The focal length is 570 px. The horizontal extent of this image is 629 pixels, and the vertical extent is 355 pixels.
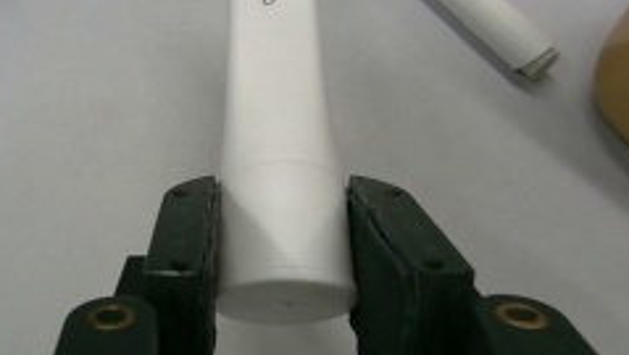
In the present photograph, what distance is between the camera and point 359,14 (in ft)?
0.63

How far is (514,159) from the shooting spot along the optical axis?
0.17 metres

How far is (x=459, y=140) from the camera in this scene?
17.2 cm

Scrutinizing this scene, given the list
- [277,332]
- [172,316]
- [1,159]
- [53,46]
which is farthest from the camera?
[53,46]

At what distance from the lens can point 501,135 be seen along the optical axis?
17.3 centimetres

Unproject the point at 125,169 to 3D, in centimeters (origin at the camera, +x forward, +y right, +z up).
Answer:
(16.5, -5.6, 0.2)

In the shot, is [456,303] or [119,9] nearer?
[456,303]

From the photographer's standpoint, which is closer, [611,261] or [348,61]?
[611,261]

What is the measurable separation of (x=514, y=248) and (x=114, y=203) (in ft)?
0.36

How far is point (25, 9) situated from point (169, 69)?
0.06 m

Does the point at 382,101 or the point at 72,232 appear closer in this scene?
the point at 72,232

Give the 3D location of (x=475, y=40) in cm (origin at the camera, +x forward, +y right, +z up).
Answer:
(18.9, 4.9, 4.3)

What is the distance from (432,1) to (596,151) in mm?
69

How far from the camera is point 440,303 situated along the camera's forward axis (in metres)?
0.07

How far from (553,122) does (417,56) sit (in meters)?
0.04

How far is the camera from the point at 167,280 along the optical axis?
0.07 m

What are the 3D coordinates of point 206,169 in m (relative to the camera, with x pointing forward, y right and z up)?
(0.166, -0.032, 0.002)

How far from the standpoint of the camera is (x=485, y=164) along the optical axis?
169 millimetres

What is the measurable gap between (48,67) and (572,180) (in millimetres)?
164

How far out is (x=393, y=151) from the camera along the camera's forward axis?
6.69 inches

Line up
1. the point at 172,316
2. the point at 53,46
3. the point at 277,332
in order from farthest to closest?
the point at 53,46 > the point at 277,332 > the point at 172,316

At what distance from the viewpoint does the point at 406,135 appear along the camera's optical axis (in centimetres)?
17.3

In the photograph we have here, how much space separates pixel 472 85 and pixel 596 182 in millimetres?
43
